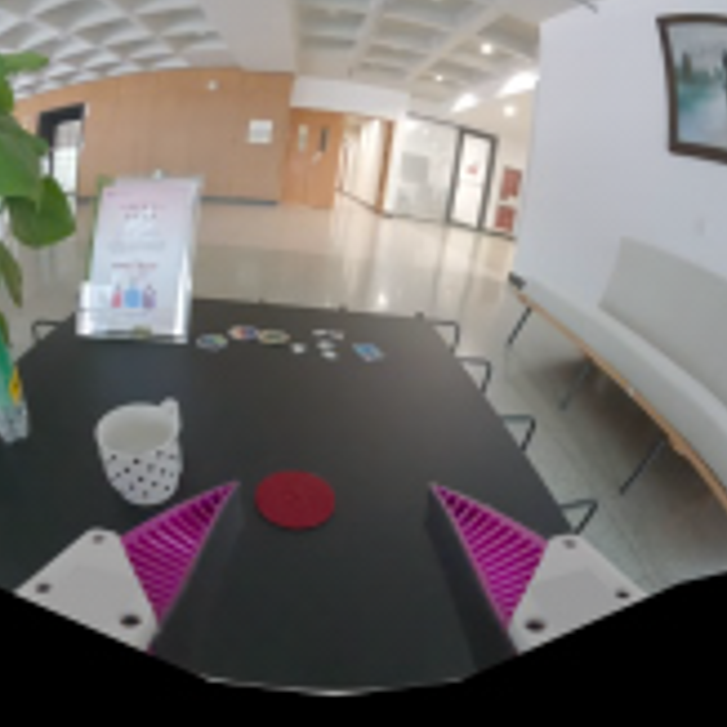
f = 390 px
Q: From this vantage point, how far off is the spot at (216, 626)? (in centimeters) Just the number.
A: 25
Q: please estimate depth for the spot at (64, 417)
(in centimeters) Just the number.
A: 43
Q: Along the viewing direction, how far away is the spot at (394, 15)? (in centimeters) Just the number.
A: 315
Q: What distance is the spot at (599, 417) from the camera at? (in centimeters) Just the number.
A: 152
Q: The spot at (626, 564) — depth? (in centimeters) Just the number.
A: 74
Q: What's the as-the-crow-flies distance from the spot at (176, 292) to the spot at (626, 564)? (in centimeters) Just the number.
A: 126
